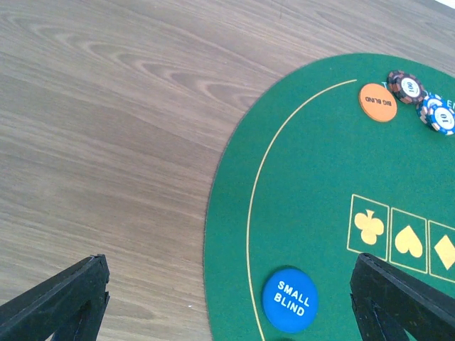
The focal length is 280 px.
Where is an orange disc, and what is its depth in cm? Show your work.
Position in the image: (378, 103)
Edge pixels: (362, 87), (393, 117)
Size in the image = √((393 - 362)² + (117 - 87)²) = 43 px
Real size ≈ 4.9 cm
Depth = focal length × real size / size in the image = 280 × 4.9 / 43 = 31.9 cm
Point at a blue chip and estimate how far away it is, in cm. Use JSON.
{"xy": [289, 293], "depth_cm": 22.7}
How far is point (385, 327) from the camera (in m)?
0.080
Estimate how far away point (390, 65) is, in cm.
34.8
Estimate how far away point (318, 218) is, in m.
0.258
